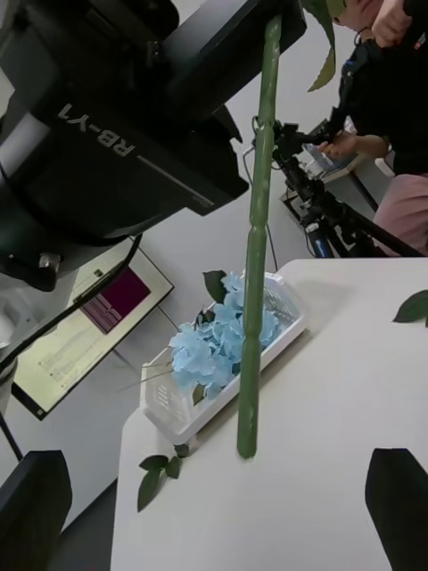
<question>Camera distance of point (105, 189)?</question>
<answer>Depth: 6.2 inches.</answer>
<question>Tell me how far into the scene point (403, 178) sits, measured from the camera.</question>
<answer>Close to 49.7 inches.</answer>
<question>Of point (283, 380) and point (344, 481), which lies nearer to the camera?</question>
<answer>point (344, 481)</answer>
